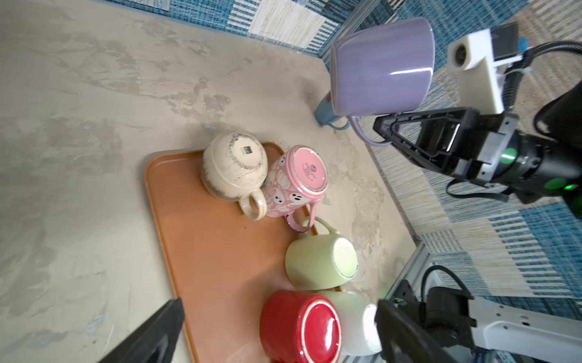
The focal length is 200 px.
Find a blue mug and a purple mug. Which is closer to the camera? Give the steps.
Blue mug: pixel (324, 109), depth: about 56.4 cm
Purple mug: pixel (381, 69), depth: about 19.8 cm
Comparison: 19.8 < 56.4
Closer: purple mug
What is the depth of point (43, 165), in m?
0.238
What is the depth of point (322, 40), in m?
0.738
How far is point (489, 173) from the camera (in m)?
0.195
